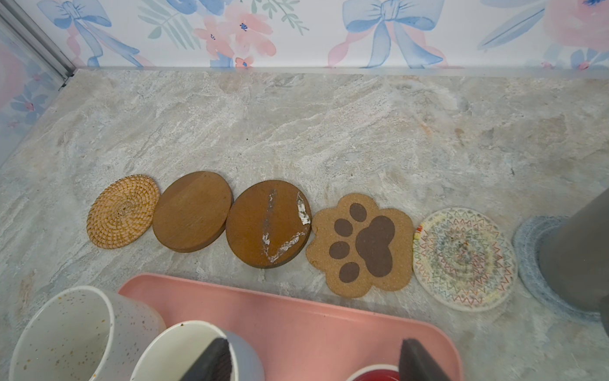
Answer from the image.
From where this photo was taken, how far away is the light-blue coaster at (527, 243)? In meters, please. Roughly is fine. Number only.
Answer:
0.31
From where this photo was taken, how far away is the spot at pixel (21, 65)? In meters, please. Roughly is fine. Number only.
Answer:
0.61
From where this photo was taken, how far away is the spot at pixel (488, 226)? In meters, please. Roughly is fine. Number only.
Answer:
0.32
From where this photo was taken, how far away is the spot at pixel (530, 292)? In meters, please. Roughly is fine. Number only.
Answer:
0.29
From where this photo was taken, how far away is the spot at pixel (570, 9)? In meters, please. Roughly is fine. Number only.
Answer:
0.37
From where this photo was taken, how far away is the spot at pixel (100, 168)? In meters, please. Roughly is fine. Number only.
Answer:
0.49
